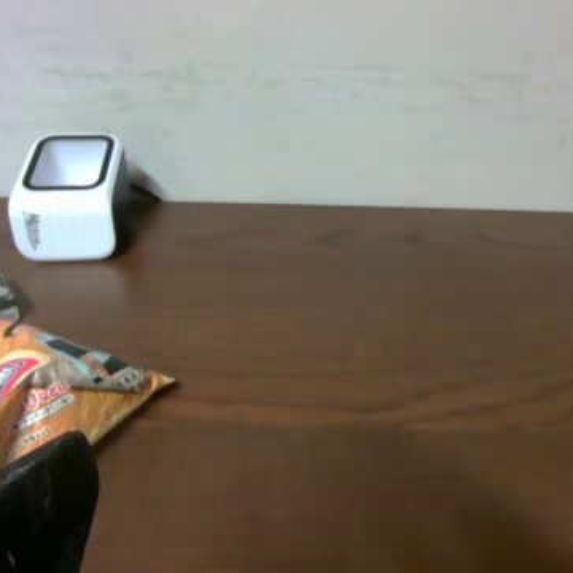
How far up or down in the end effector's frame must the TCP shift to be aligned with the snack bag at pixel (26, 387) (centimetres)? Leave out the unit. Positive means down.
10
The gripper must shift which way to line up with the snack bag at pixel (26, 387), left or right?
left
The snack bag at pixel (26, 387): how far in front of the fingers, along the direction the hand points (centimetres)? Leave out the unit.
16
